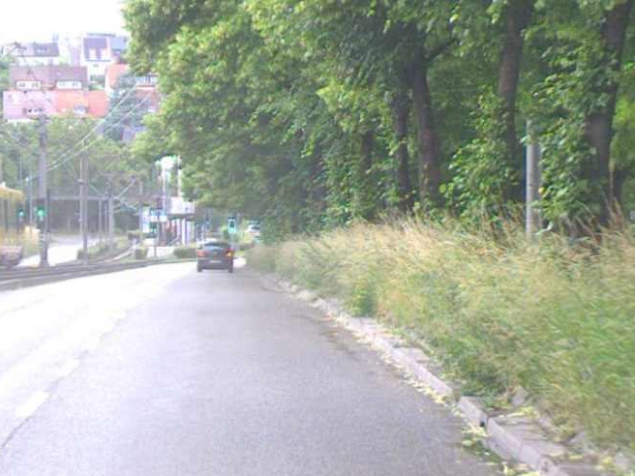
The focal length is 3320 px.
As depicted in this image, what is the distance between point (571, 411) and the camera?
66.1ft

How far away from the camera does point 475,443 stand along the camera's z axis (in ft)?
69.9

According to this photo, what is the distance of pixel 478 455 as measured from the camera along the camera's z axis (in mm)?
20402

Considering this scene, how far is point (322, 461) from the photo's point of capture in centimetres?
1974

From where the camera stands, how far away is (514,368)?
928 inches

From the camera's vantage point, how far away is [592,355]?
1991 centimetres

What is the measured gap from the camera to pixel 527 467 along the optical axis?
64.2 feet
